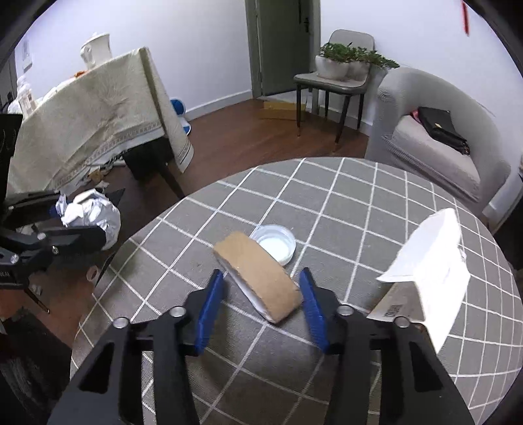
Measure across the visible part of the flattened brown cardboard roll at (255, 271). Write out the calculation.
Real size: about 5.7 cm
Endpoints: (227, 236), (290, 314)
Size in the image = sqrt((290 - 227)^2 + (314 - 236)^2) = 100 px
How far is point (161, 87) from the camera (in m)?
0.420
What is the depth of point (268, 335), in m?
0.106
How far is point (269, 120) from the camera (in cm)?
152.5
